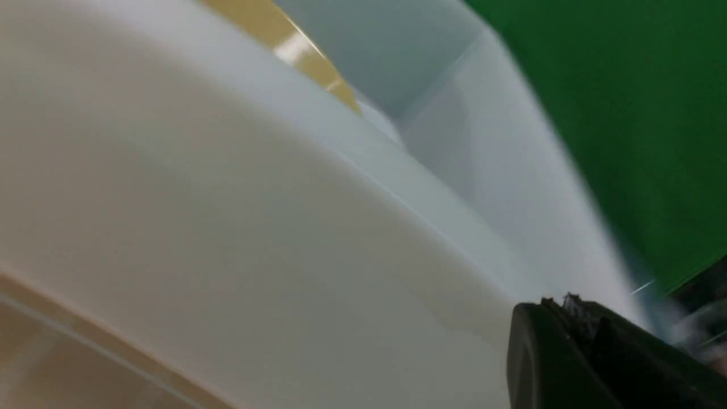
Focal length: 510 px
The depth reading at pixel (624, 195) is 72 cm.
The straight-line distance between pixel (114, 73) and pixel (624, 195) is 73 cm.
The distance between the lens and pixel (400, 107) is 62 cm.
